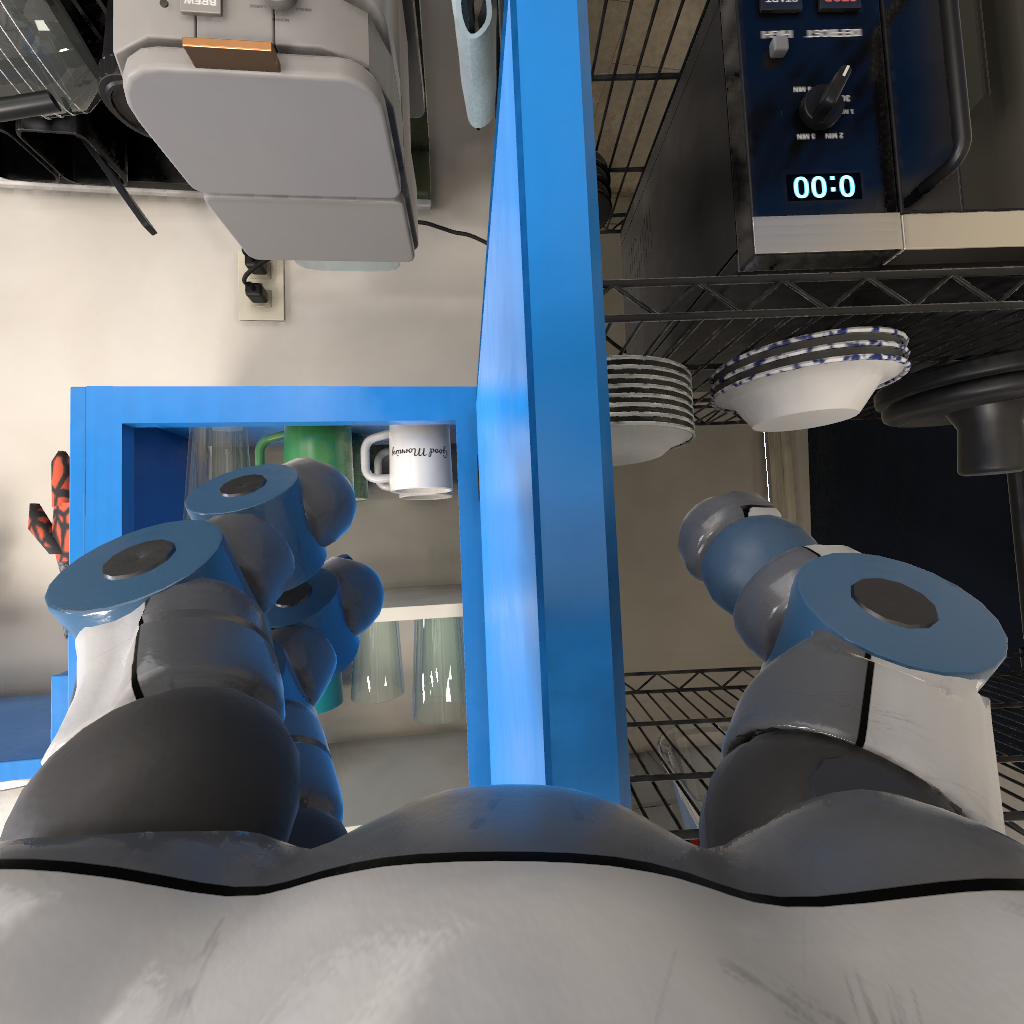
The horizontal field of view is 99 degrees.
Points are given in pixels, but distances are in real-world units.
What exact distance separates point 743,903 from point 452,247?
90.4 centimetres

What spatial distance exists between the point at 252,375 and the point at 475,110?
1.692 ft

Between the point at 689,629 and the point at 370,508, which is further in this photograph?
the point at 689,629

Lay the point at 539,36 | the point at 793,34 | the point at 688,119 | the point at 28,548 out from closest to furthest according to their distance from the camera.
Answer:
the point at 539,36 → the point at 793,34 → the point at 688,119 → the point at 28,548

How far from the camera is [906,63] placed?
13.92 inches

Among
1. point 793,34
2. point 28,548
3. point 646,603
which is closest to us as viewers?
point 793,34

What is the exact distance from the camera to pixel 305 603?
0.339 feet

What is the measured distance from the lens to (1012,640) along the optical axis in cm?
92.6

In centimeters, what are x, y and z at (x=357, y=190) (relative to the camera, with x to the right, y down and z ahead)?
(-15.3, -31.8, 43.3)

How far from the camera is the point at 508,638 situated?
0.630 feet

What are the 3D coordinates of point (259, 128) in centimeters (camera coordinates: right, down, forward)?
(-21.0, -31.9, 36.4)

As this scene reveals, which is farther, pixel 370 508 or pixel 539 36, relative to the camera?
pixel 370 508

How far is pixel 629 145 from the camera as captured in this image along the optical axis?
71.09 inches

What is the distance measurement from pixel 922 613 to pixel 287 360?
83.8 centimetres

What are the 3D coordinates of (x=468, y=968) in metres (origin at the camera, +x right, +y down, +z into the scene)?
(-0.002, 0.026, 0.025)

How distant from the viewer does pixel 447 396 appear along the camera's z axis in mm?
509

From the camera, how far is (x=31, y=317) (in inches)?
26.93

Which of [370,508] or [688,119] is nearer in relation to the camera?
[688,119]

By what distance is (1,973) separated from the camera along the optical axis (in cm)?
2.8

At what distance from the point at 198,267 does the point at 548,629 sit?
919 mm

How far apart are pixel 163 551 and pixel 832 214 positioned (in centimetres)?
47.9

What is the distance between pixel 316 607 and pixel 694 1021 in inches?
3.80

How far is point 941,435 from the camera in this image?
106.7cm
